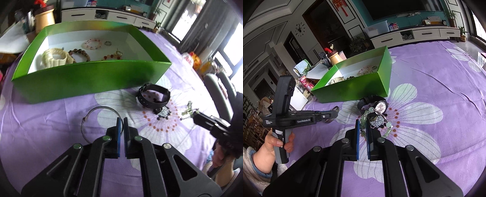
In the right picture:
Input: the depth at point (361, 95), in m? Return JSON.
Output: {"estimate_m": 0.250}
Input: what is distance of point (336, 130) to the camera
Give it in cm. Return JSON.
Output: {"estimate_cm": 22.2}
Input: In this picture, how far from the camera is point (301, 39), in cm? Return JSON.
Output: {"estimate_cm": 208.4}
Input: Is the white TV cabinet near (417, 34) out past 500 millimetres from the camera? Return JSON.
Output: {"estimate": true}
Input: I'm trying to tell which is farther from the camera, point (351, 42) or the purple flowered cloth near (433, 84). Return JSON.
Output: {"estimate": "point (351, 42)"}
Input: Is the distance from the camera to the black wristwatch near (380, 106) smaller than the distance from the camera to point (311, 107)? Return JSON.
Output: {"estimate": true}
